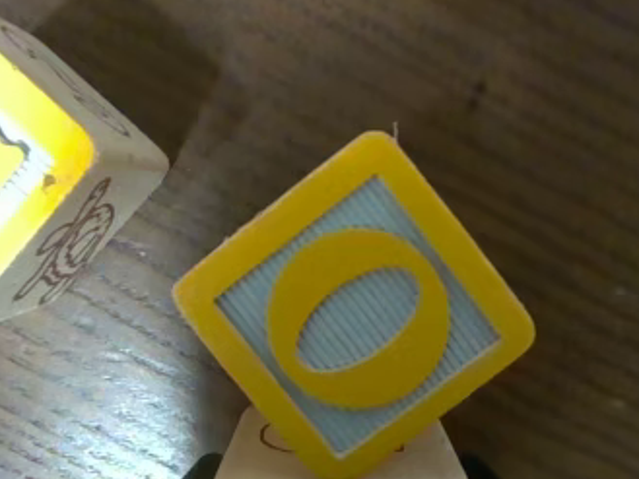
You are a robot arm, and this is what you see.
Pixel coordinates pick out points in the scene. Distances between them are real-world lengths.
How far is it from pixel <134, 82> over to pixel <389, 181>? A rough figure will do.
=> 5 centimetres
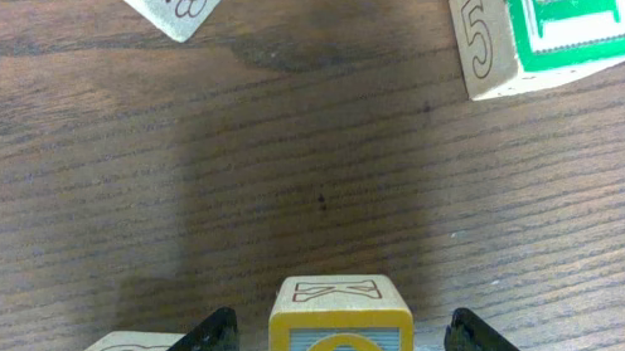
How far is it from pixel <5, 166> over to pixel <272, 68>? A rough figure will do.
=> 8 centimetres
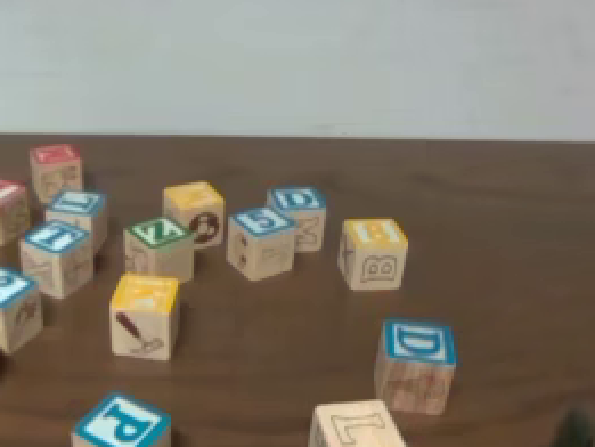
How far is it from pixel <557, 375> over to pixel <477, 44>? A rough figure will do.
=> 31 centimetres
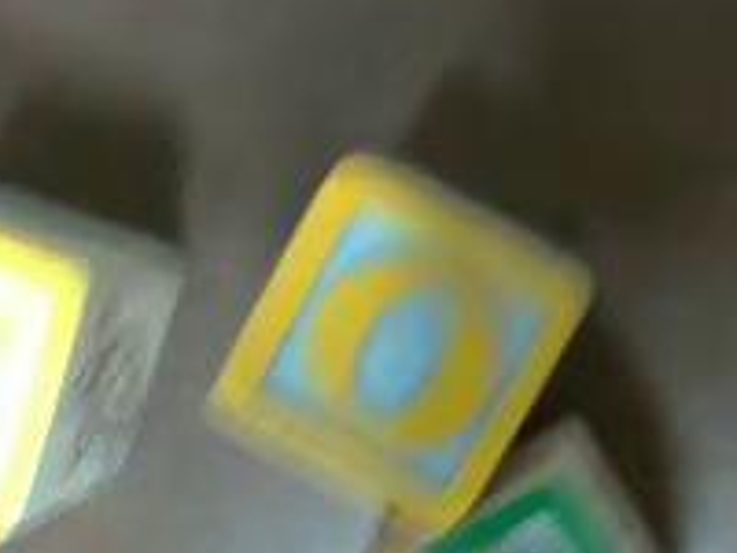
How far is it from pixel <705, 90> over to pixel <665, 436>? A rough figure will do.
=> 4 centimetres
